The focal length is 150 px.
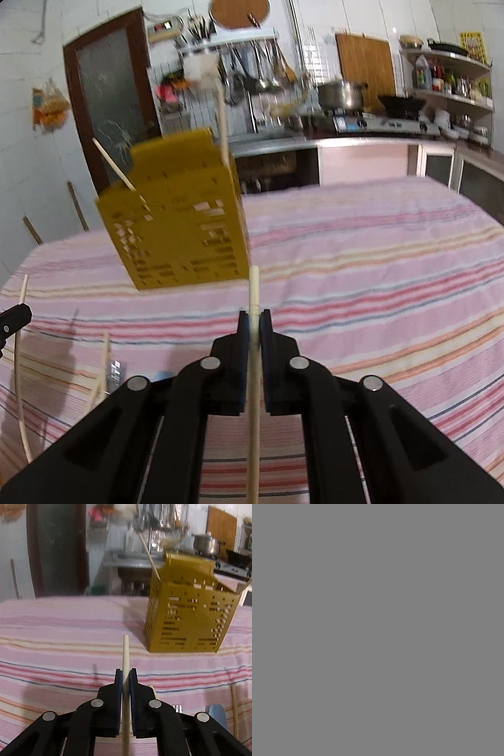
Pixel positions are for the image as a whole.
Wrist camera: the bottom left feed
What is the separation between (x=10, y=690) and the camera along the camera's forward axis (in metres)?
0.174

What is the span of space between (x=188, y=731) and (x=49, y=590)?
1791 millimetres

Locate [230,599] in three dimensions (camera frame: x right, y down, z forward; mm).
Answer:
(174, -53, 213)

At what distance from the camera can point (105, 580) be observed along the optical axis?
151.3 cm

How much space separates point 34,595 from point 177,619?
176.0 centimetres

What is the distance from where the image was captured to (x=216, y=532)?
1.209 metres

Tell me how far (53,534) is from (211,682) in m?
1.650

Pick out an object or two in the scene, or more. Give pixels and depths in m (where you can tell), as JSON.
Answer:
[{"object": "pale wooden chopstick", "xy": [126, 656], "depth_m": 0.137}, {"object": "fork", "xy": [177, 707]}, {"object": "bench", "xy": [46, 651], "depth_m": 0.249}, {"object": "light blue spoon", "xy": [217, 714], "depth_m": 0.162}]

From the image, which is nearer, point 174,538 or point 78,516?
point 78,516

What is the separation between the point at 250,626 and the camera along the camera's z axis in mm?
361

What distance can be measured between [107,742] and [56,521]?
165.4 cm

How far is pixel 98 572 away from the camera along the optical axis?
1465 mm

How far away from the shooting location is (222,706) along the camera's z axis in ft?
0.582

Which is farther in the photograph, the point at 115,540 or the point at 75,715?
the point at 115,540

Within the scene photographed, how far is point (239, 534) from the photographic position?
3.987ft

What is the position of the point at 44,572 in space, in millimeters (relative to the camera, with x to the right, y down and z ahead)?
(-868, -618, 1408)

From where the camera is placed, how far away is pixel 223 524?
115.1 centimetres

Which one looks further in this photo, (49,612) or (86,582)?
(86,582)
